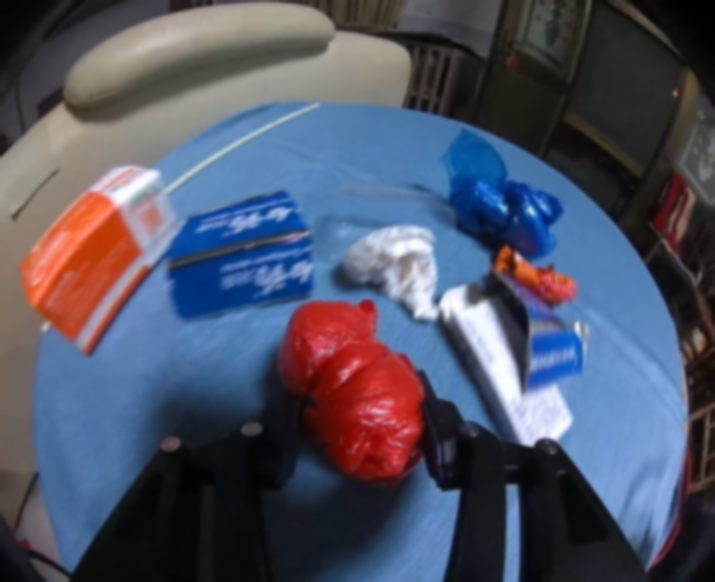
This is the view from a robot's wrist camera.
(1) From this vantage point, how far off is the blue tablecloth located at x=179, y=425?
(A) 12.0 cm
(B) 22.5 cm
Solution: (A)
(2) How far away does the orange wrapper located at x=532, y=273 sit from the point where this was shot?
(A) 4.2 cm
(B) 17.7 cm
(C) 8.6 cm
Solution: (B)
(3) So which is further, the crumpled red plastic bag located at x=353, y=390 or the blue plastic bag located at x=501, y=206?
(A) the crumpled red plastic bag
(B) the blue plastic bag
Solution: (B)
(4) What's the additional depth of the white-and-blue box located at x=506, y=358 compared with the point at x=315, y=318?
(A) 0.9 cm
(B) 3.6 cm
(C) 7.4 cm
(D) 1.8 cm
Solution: (B)
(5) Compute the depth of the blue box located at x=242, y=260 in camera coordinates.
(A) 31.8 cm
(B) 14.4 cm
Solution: (B)
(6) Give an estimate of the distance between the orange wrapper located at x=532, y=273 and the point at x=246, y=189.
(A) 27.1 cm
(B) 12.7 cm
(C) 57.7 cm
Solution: (A)
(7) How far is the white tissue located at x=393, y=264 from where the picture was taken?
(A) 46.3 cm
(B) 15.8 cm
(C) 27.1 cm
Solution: (B)
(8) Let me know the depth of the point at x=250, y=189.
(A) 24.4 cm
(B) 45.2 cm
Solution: (A)
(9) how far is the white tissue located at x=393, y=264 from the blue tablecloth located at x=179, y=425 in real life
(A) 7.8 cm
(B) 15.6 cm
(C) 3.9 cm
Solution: (B)
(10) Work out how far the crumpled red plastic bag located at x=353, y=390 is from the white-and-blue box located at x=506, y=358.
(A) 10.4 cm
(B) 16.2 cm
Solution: (A)
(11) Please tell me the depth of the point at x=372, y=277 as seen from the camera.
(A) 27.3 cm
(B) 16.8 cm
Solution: (B)
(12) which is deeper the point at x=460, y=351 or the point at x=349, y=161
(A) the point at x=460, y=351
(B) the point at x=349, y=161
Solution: (B)
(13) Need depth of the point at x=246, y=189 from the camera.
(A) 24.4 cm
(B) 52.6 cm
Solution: (A)
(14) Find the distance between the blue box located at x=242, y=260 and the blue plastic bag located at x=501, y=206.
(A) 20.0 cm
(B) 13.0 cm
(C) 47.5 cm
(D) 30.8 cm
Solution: (A)
